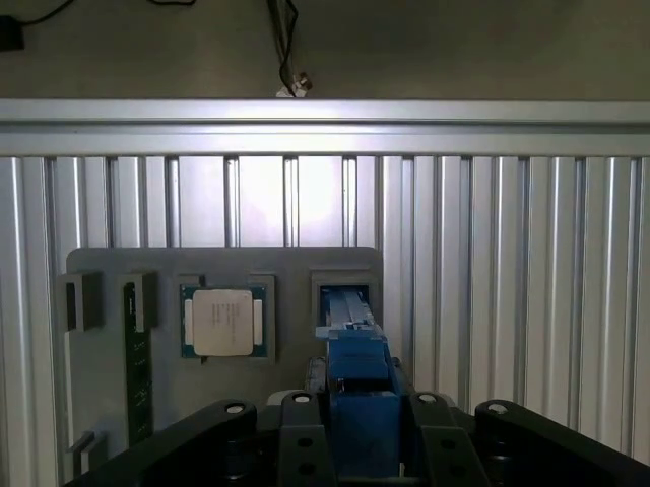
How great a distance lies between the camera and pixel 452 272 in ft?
0.90

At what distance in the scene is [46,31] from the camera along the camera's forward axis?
1035mm

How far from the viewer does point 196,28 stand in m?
1.05

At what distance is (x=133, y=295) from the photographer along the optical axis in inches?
9.55

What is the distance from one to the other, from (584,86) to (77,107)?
1.25 metres

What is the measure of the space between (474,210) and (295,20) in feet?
3.23

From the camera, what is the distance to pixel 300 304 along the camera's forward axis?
266 mm

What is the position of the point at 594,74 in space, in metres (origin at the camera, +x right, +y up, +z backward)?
(0.737, 0.475, -1.079)

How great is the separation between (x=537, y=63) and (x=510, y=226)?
1038 millimetres

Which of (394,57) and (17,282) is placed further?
(394,57)

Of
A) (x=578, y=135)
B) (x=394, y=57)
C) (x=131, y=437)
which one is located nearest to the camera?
(x=131, y=437)

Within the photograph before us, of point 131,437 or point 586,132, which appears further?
point 586,132

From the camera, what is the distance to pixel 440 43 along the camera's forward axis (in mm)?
1061

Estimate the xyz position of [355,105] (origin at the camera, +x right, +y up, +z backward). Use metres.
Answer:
(0.021, 0.095, -0.266)

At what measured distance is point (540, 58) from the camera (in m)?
1.07

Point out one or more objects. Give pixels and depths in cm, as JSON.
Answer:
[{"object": "square silver CPU chip", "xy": [221, 321], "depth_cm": 25.0}]

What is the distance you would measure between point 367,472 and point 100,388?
22.4cm

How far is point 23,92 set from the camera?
104.2 centimetres
